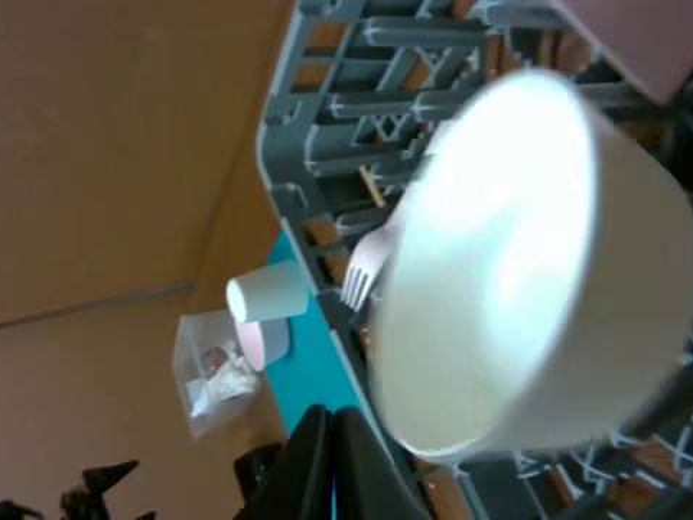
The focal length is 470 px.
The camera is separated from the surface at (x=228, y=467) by 1.12 m.
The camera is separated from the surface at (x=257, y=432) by 0.91 m.
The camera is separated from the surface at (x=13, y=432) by 0.92 m.
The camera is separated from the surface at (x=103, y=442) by 0.99 m.
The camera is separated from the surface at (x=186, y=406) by 1.03 m.
